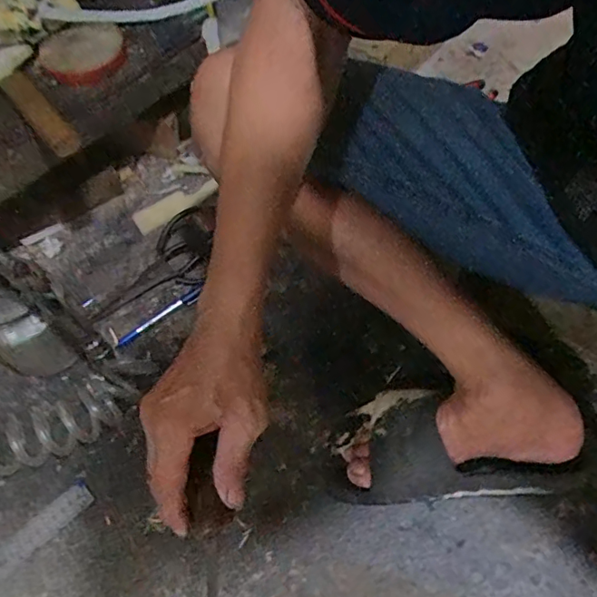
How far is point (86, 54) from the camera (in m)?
0.622
